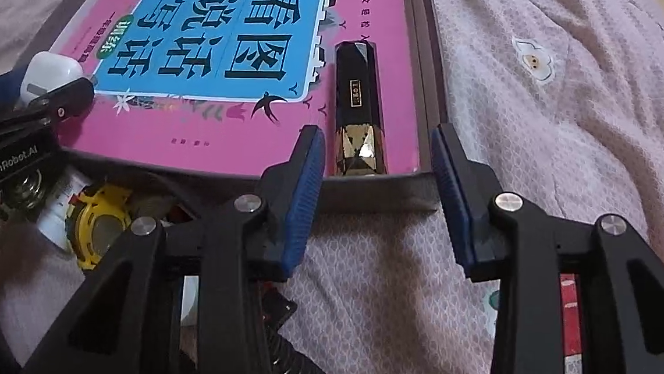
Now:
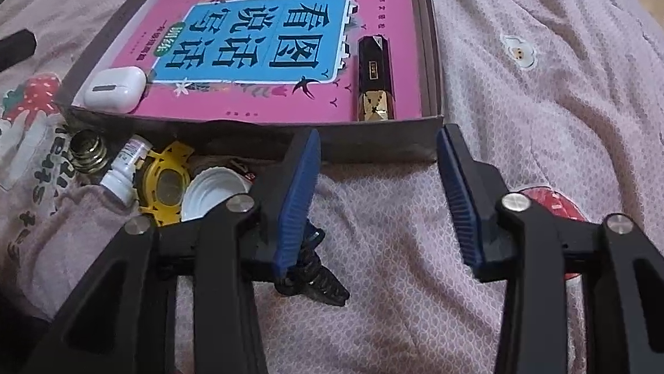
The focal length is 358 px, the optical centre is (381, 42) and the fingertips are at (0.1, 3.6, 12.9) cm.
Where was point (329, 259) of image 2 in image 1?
[304, 337]
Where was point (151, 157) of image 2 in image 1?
[81, 202]
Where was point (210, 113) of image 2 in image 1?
[153, 140]
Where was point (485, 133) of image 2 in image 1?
[500, 176]
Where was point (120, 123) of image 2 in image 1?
[51, 151]
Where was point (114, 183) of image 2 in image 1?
[49, 226]
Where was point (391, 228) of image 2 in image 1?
[382, 304]
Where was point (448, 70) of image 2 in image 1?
[453, 90]
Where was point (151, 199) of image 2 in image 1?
[87, 253]
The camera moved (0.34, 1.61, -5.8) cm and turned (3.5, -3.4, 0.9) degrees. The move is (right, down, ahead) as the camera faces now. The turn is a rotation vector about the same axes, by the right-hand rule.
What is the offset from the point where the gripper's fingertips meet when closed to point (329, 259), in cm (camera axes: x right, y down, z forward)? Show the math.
In image 1: (304, 337)
Lens distortion: too large to triangulate
Depth by eye ≈ 15.9 cm
Right of the camera ≈ -2.7 cm
Down from the camera ≈ 11.2 cm
From the fingertips = (right, down, depth) - fingertips = (-2.7, 11.2, 15.9) - (0.1, 3.6, 12.9) = (-2.8, 7.6, 3.0) cm
Between the fingers? no
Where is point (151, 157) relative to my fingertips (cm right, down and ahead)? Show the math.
In image 1: (81, 202)
Lens distortion: too large to triangulate
Depth by eye ≈ 17.4 cm
Right of the camera ≈ -13.8 cm
Down from the camera ≈ 6.9 cm
From the fingertips = (right, down, depth) - fingertips = (-13.8, 6.9, 17.4) - (0.1, 3.6, 12.9) = (-13.9, 3.3, 4.5) cm
Between the fingers? no
